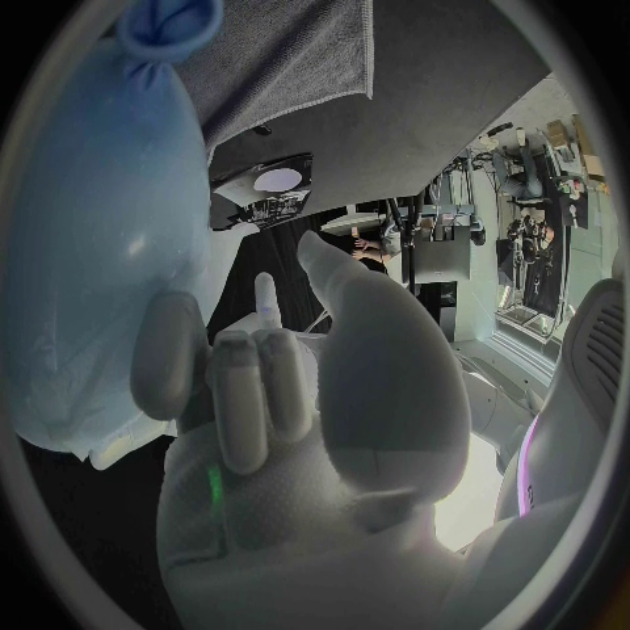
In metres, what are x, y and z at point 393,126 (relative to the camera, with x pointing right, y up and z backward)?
(0.102, 0.184, -0.156)

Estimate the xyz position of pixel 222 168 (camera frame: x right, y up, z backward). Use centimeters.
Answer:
(-11.4, 15.2, -18.4)

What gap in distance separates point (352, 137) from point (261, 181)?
153 mm

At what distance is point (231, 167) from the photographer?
0.619 feet

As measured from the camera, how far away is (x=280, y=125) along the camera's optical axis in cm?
14.3

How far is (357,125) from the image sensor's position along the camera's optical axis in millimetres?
157

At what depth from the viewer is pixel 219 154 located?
6.14 inches

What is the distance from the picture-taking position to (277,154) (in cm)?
19.4

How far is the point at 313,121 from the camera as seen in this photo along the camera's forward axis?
0.480ft

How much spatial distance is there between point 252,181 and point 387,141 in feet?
0.688

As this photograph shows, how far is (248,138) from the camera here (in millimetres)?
149

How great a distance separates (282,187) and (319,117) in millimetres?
165

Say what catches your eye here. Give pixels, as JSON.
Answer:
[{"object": "knot", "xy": [172, 28]}, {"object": "balloon", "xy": [93, 223]}]

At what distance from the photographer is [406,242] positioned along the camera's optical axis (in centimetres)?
60.0

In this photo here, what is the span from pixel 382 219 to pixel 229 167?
4.467 ft
